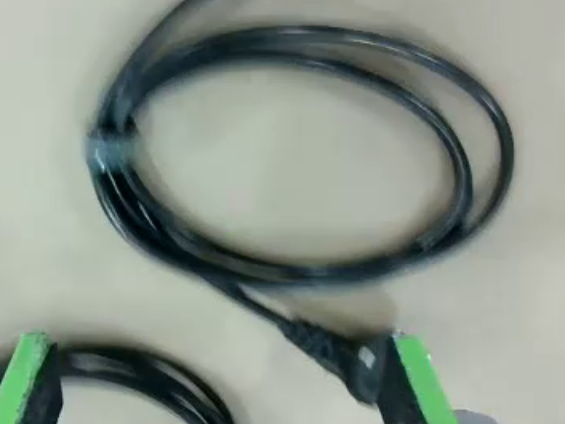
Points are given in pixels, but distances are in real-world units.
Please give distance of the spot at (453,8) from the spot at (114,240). ~6.4 inches
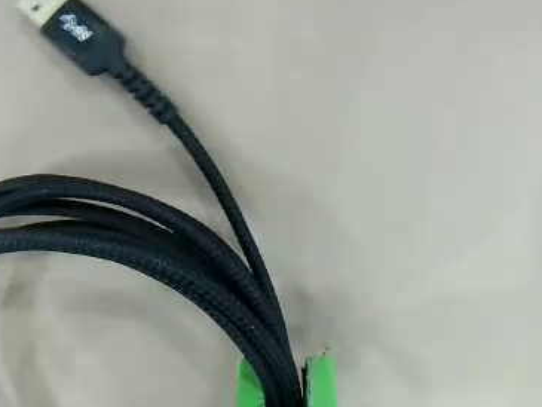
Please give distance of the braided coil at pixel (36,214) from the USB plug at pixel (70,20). ~2.2 inches
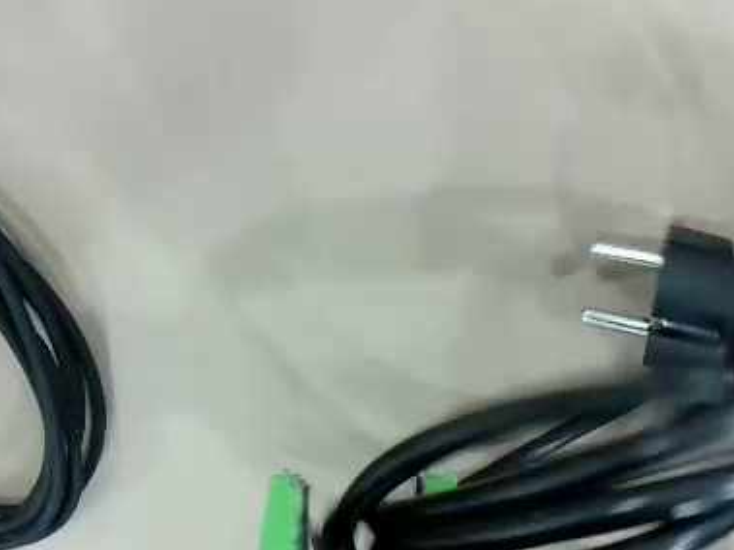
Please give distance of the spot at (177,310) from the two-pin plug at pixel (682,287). ~5.2 inches
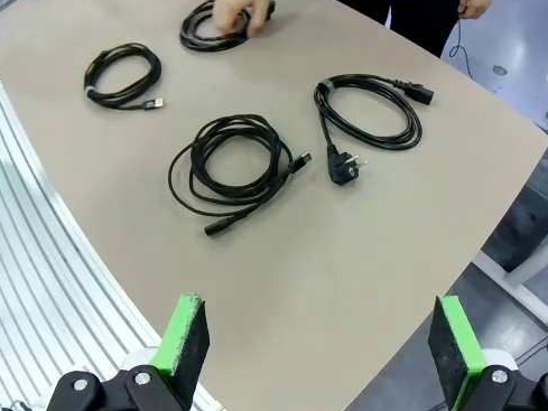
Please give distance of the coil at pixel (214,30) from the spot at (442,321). ~26.9 inches
